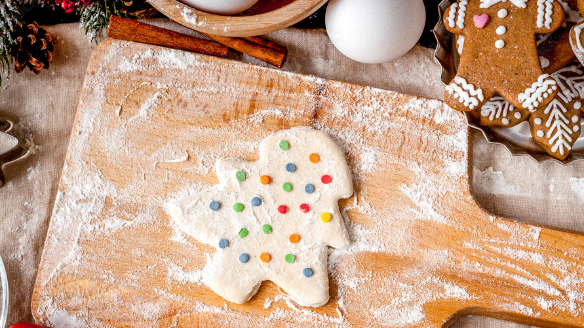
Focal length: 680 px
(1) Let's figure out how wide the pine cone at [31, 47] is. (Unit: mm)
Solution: Approximately 26mm.
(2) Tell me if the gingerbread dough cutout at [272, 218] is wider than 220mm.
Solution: no
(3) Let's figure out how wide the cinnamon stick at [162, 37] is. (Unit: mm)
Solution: Probably around 10mm.
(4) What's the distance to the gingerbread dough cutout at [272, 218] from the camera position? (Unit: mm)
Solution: Around 367mm.
